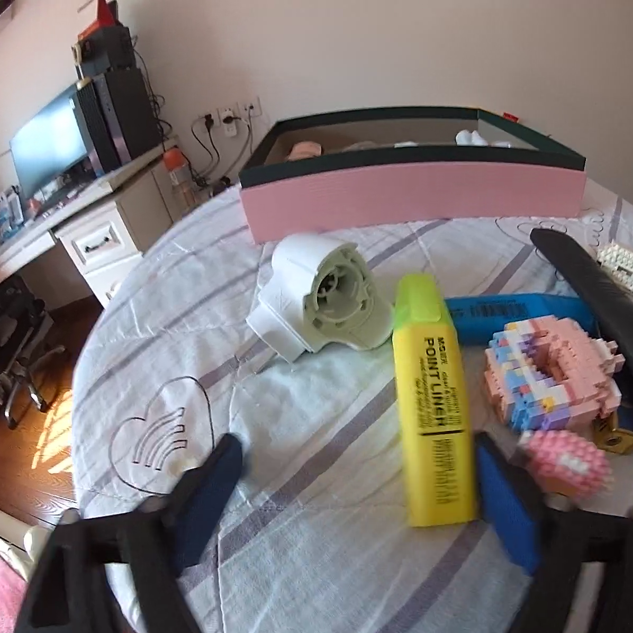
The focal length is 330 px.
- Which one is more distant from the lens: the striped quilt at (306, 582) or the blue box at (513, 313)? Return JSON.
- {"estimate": "blue box"}
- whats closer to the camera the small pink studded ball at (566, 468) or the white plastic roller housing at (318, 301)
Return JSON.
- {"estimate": "small pink studded ball"}
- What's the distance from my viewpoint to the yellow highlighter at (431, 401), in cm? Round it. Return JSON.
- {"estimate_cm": 10}
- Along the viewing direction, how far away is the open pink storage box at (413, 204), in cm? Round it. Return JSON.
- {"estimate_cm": 22}
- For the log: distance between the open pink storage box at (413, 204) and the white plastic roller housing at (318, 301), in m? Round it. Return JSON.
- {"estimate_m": 0.13}
